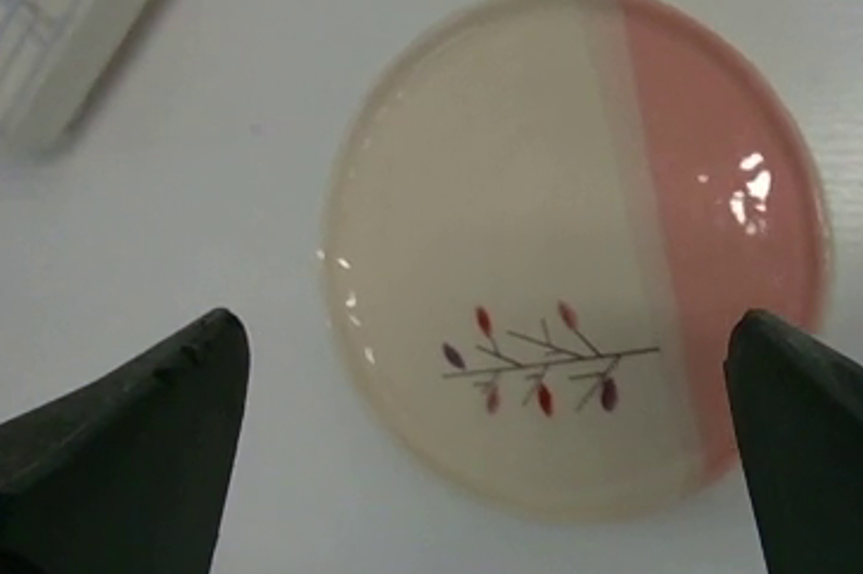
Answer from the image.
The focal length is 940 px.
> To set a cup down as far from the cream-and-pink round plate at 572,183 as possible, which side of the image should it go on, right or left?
Left
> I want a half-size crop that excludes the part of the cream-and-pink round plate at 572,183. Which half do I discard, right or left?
Right
